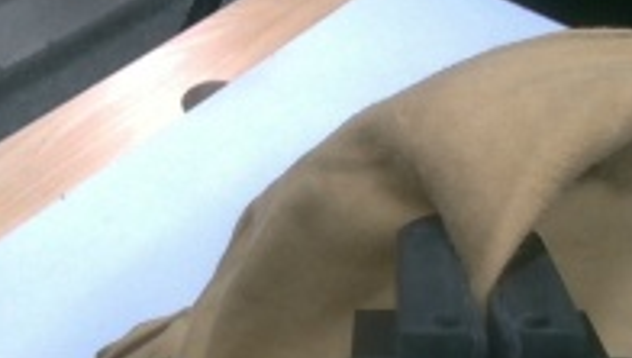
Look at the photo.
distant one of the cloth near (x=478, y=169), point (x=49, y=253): point (x=49, y=253)
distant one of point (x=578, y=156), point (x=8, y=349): point (x=8, y=349)
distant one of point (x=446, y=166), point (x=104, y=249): point (x=104, y=249)
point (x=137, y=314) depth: 16.1 inches
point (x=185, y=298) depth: 16.3 inches
